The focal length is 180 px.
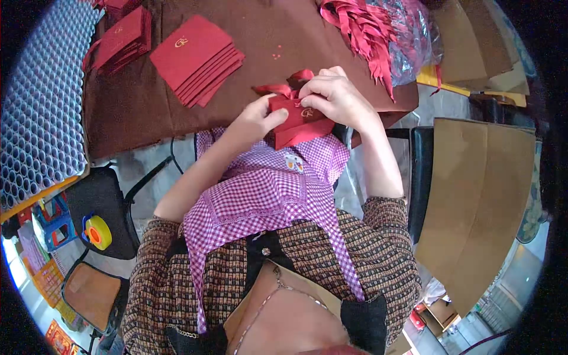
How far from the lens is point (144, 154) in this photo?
809mm

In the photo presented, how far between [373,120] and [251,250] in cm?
24.6

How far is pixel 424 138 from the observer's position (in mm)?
454

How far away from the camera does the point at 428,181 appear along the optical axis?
0.484 m

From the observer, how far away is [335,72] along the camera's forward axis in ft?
0.827

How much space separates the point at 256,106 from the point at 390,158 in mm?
247

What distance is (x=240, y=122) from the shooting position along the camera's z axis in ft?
0.887

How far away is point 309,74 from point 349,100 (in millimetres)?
106

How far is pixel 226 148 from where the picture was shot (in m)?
0.272

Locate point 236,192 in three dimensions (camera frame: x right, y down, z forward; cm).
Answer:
(-5.5, 2.3, 25.3)

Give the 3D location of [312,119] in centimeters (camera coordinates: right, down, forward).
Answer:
(7.2, -11.2, 34.8)

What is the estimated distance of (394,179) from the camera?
11.36 inches

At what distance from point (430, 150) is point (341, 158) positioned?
0.374m

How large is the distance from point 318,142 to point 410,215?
490 millimetres

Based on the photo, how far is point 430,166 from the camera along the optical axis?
1.534 ft

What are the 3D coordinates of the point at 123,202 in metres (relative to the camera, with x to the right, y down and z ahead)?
(-0.521, 0.091, 0.454)

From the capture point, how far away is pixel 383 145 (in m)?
0.262
